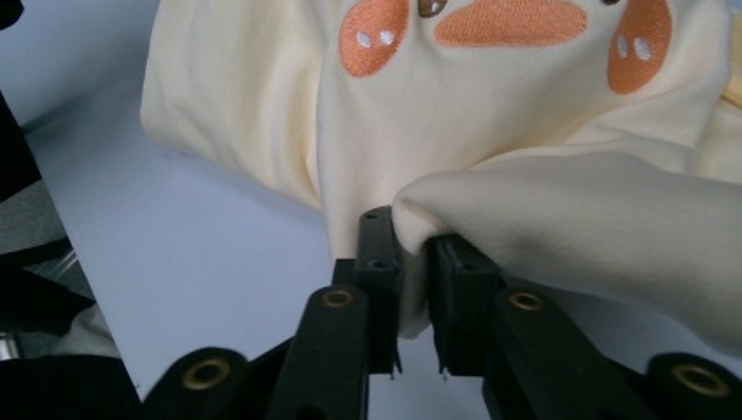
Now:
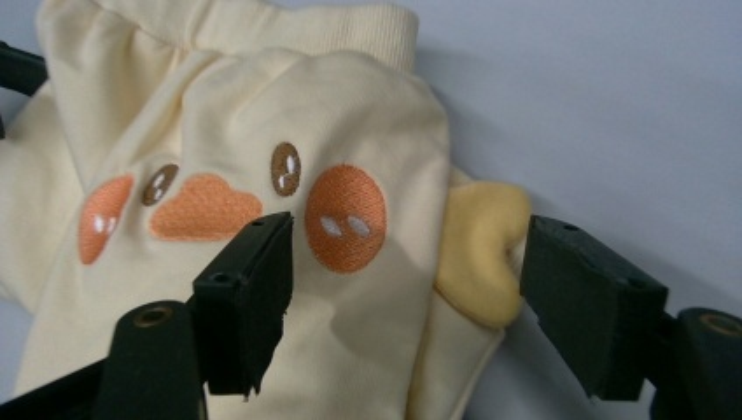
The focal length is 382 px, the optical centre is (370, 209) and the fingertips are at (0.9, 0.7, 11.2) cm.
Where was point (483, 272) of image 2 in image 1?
out of view
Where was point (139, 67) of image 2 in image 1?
out of view
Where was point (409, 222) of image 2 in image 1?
[688, 45]
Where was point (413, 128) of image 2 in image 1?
out of view
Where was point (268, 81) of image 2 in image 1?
out of view
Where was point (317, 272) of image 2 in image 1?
[601, 90]
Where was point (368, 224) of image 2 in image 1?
[651, 47]
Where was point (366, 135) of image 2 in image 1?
out of view
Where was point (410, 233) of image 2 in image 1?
[688, 55]
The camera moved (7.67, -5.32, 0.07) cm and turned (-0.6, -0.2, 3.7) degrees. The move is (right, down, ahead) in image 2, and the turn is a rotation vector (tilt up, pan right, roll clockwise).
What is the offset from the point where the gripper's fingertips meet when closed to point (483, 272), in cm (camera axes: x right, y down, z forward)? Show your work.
Same point in image 1: out of view, so can't triangulate
Depth by eye ≈ 10.2 cm
Right of the camera = (x - centre x) · depth / focal length = (483 - 370) · 10.2 / 382 = 3.0 cm
Down from the camera = (y - centre y) · depth / focal length = (272 - 209) · 10.2 / 382 = 1.7 cm
Offset = (right, down, depth) - fingertips = (3.0, 1.7, 10.2) - (0.9, 0.7, 11.2) = (2.1, 1.0, -1.0) cm
Between the fingers? maybe
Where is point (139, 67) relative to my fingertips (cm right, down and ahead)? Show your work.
Same point in image 1: out of view, so can't triangulate
Depth by eye ≈ 19.3 cm
Right of the camera ≈ -11.8 cm
Down from the camera ≈ -7.3 cm
Offset = (right, down, depth) - fingertips = (-11.8, -7.3, 19.3) - (0.9, 0.7, 11.2) = (-12.7, -8.0, 8.1) cm
Between the fingers? no
